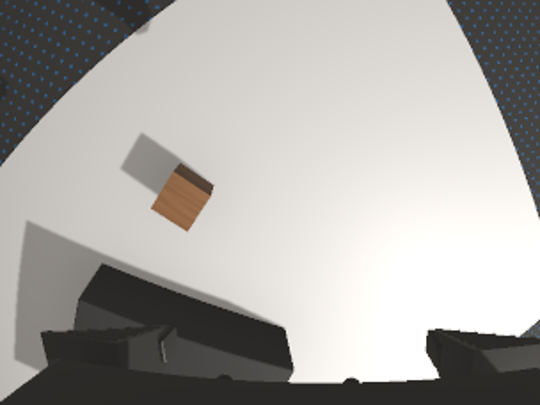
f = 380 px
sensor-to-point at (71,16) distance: 22 cm.
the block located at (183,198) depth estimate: 23 cm.
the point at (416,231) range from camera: 28 cm.
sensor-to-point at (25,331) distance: 28 cm.
